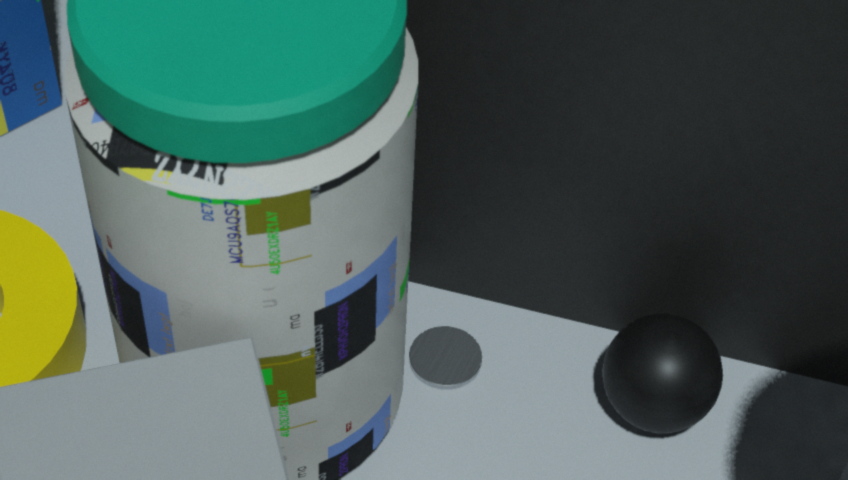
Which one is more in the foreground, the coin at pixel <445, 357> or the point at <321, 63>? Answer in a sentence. Comparing how far the coin at pixel <445, 357> and the point at <321, 63> are from the camera, the nearer is the point at <321, 63>.
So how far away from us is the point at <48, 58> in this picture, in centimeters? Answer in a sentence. The depth of the point at <48, 58> is 44.5 centimetres.
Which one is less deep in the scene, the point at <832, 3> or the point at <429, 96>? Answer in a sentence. Looking at the point at <832, 3> and the point at <429, 96>, what sits nearer the lens is the point at <832, 3>.
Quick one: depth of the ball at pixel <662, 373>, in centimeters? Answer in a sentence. As far as I can tell, the ball at pixel <662, 373> is 37.4 centimetres from the camera.
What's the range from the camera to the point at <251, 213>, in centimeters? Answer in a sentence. From where the picture was taken, the point at <251, 213> is about 29.1 centimetres away.
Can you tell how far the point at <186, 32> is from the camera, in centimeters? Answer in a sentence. The estimated depth of the point at <186, 32> from the camera is 28.7 centimetres.
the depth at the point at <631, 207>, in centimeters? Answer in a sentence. The depth of the point at <631, 207> is 37.7 centimetres.
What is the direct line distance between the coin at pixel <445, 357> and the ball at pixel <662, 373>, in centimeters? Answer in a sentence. The straight-line distance between the coin at pixel <445, 357> and the ball at pixel <662, 373> is 6.1 centimetres.
